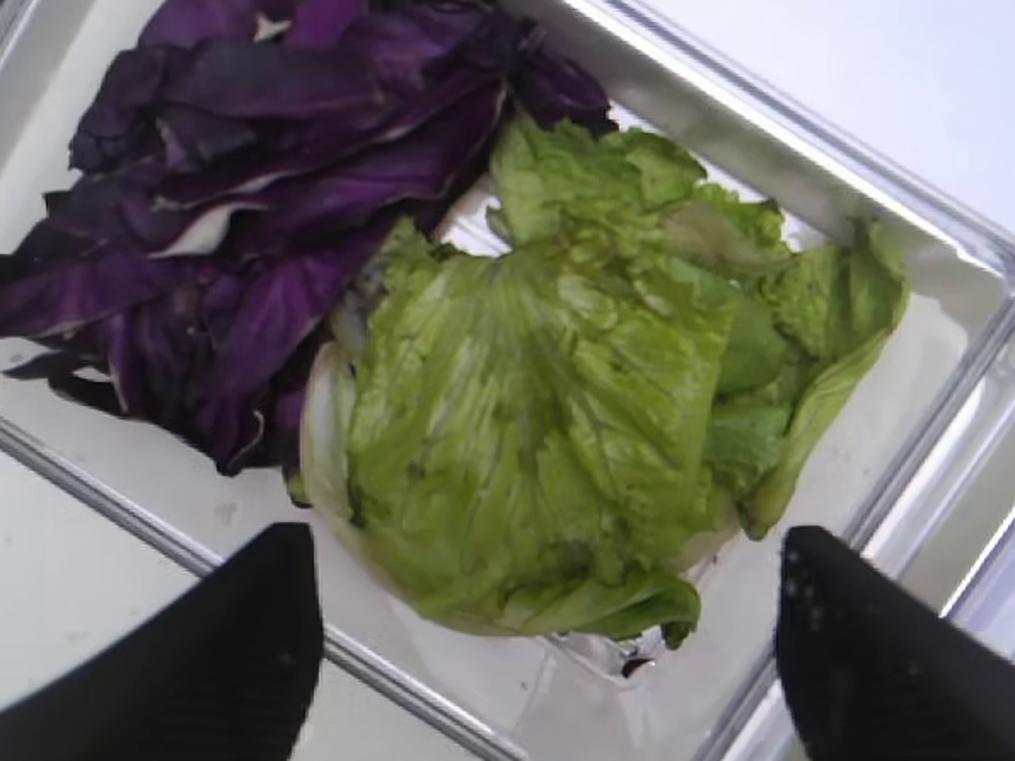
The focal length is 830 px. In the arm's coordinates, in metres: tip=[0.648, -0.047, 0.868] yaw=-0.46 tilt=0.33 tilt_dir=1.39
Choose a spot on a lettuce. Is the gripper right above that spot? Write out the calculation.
Lettuce: at (563, 420)
Spot straight below the gripper: (573, 493)
Offset right in the image ≈ -0.002 m
Offset up in the image ≈ 0.016 m
Image right, in the arm's axes = (cos(yaw), sin(yaw)) = (cos(-0.46), sin(-0.46)) = (0.896, -0.444)
Image up, in the arm's axes = (-sin(yaw), cos(yaw)) = (0.444, 0.896)
Move = offset right · image right + offset up · image up = -0.002 · (0.896, -0.444) + 0.016 · (0.444, 0.896) = (0.005, 0.015) m
New position = tip + move = (0.648, -0.047) + (0.005, 0.015) = (0.653, -0.032) m
Distance to move = √(0.005² + 0.015²) = 0.016 m
Lined up (within 0.02 m)? 0.016 < 0.02, so yes
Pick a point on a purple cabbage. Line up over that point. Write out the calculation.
Purple cabbage: at (258, 180)
Spot straight below the gripper: (573, 493)
Offset right in the image ≈ -0.067 m
Offset up in the image ≈ 0.066 m
Image right, in the arm's axes = (cos(yaw), sin(yaw)) = (cos(-0.46), sin(-0.46)) = (0.896, -0.444)
Image up, in the arm's axes = (-sin(yaw), cos(yaw)) = (0.444, 0.896)
Move = offset right · image right + offset up · image up = -0.067 · (0.896, -0.444) + 0.066 · (0.444, 0.896) = (-0.031, 0.089) m
New position = tip + move = (0.648, -0.047) + (-0.031, 0.089) = (0.617, 0.042) m
Distance to move = √((-0.031)² + 0.089²) = 0.094 m
Lined up already (within 0.02 m)? 0.094 ≥ 0.02, so no
